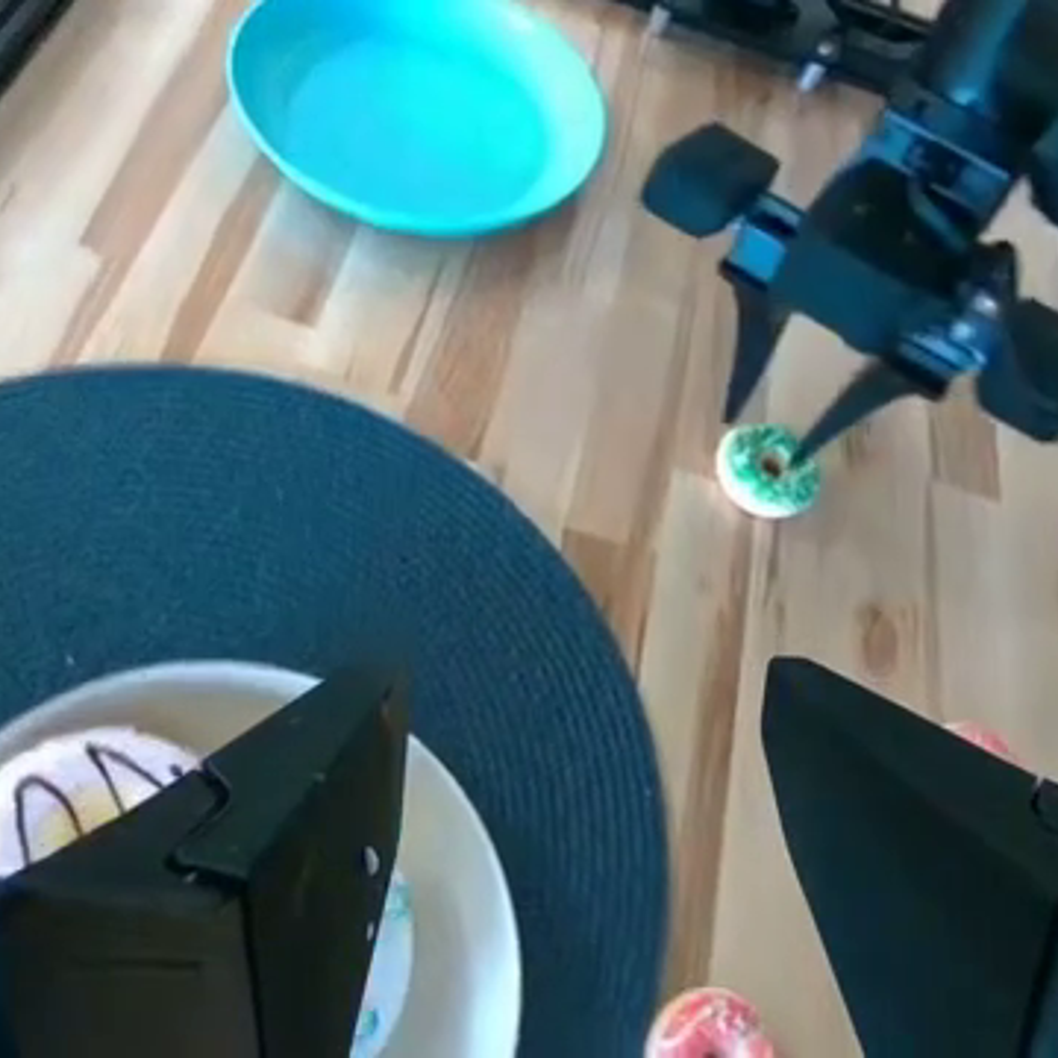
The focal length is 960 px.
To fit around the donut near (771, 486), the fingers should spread 5 centimetres.
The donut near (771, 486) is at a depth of 45 centimetres.
